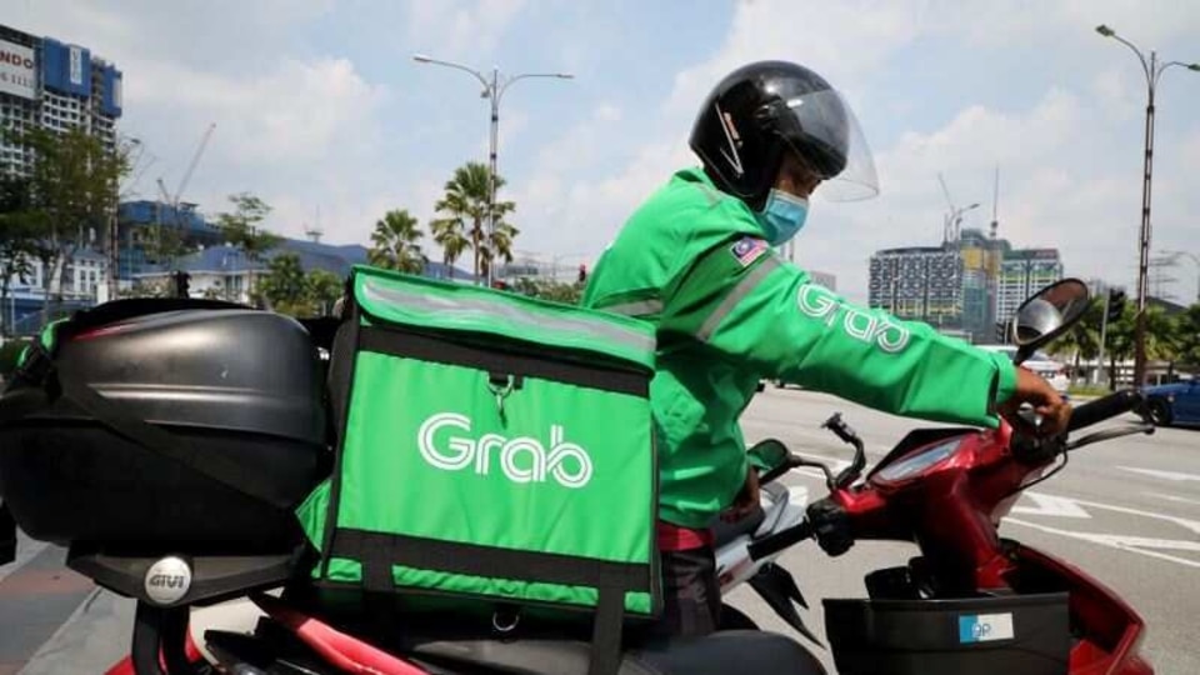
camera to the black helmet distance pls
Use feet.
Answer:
approx. 7.4 ft
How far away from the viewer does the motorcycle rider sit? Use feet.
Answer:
approx. 6.5 ft
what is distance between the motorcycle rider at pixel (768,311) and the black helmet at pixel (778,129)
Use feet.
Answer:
approx. 1.4 ft
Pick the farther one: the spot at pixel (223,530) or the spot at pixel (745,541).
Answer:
the spot at pixel (745,541)
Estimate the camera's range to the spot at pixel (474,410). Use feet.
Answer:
approx. 5.9 ft
